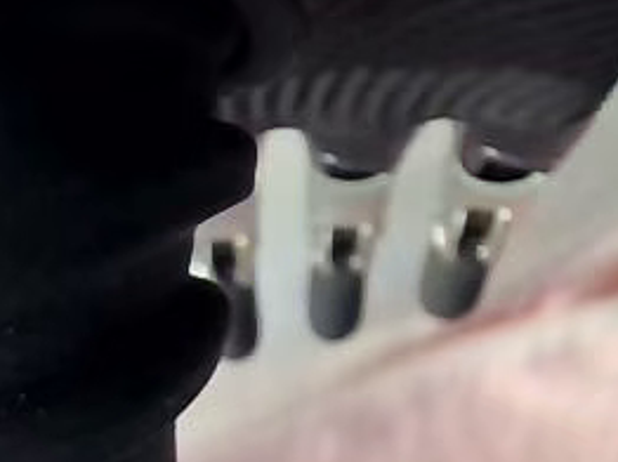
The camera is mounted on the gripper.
Input: Which object has the greater depth, the spot at pixel (442,441) or the spot at pixel (255,15)?
Output: the spot at pixel (442,441)
Input: Measured from the camera, is the spot at pixel (201,284) farther than the spot at pixel (437,456)?
Output: no
Input: Tell me the distance from the viewpoint to the spot at pixel (310,67).
Output: 0.088 meters
